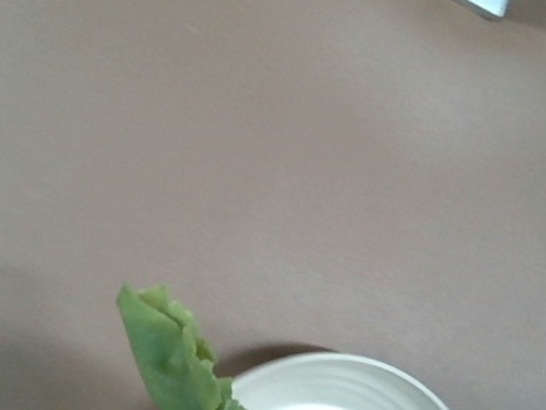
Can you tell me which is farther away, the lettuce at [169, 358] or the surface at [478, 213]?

The surface at [478, 213].

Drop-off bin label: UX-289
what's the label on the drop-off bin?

UX-289

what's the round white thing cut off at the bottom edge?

a plate or shallow dish

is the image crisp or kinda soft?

It's a bit soft and grainy, with little fine detail.

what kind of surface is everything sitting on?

a plain brownish-pink tabletop

